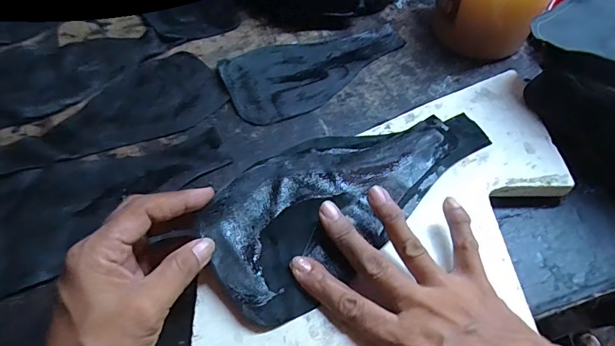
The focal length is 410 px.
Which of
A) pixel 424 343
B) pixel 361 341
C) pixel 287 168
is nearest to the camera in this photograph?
pixel 424 343

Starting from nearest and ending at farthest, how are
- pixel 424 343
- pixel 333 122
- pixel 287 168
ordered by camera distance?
pixel 424 343 → pixel 287 168 → pixel 333 122

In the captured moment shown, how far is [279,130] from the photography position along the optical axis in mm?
385

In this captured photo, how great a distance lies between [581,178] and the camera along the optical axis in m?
0.37

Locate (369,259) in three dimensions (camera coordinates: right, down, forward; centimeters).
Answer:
(4.0, 5.5, 26.2)

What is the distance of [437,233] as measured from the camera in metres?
0.31

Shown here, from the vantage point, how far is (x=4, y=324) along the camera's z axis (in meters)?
0.27

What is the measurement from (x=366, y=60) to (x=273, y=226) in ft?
0.80

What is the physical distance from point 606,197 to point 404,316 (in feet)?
0.81

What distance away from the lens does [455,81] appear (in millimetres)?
440

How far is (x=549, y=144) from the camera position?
1.199 ft

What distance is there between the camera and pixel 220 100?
401 millimetres

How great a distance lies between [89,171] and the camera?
34.3cm

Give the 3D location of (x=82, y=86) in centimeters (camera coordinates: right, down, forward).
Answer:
(-21.6, -8.3, 39.5)

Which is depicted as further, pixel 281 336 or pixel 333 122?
pixel 333 122

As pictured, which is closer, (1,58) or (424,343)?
(424,343)

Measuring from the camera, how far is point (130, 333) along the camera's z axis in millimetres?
210

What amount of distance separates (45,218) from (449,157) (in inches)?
12.68

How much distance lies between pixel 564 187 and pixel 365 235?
180mm

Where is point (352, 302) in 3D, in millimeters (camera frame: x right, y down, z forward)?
(28, 80, 255)

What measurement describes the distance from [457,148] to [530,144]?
73 mm

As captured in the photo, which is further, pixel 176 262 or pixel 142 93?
pixel 142 93

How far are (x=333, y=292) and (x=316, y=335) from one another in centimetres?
2.9
